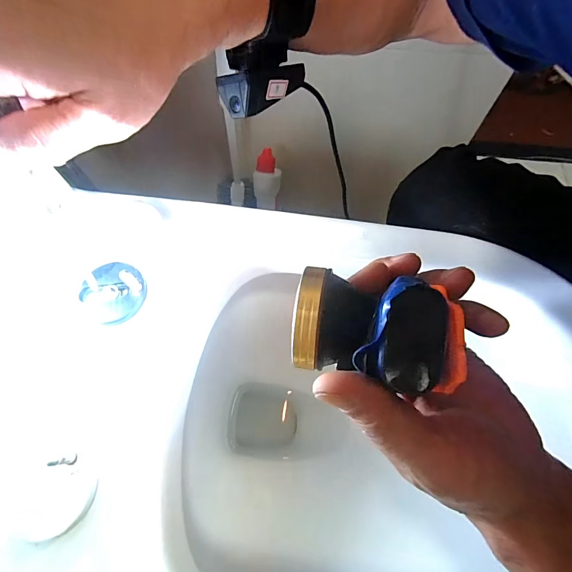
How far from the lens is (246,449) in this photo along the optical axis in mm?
425

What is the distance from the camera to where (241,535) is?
1.100ft

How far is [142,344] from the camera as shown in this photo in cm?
30.1

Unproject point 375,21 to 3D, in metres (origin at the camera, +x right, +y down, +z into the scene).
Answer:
(0.069, -0.206, 0.269)

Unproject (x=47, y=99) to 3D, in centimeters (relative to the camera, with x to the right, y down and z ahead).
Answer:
(-11.6, -9.0, 16.0)

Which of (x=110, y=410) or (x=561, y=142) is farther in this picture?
(x=561, y=142)

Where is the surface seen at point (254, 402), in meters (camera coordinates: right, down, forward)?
(-0.045, 0.162, 0.484)

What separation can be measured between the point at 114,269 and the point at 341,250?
0.208m

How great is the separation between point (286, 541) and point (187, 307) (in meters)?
0.246

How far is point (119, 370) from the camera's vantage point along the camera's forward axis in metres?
0.288

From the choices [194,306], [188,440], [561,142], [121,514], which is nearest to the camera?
[121,514]

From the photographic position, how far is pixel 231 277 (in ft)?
1.091

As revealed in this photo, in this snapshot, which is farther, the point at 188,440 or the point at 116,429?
the point at 188,440

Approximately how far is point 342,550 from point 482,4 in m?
0.462

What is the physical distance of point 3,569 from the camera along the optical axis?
0.226 metres

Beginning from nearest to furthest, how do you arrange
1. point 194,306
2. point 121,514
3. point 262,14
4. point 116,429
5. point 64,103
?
point 64,103 → point 262,14 → point 121,514 → point 116,429 → point 194,306

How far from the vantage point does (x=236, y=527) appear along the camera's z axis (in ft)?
1.119

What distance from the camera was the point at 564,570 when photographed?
0.167m

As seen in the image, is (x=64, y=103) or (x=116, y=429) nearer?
(x=64, y=103)

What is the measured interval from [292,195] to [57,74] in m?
0.516

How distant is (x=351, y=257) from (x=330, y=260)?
19 mm

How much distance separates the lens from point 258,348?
436 mm

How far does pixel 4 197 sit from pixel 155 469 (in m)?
0.255
